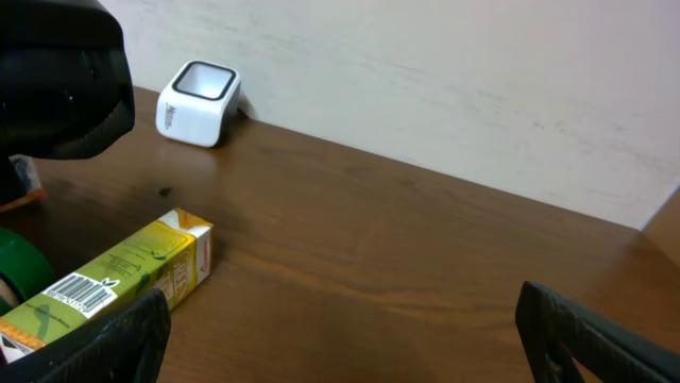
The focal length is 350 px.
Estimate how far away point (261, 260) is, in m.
0.334
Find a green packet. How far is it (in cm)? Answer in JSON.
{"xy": [159, 260], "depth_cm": 23.1}
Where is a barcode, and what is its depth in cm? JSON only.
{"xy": [79, 292], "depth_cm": 19.6}
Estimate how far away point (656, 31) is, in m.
0.497
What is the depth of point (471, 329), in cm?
32.6
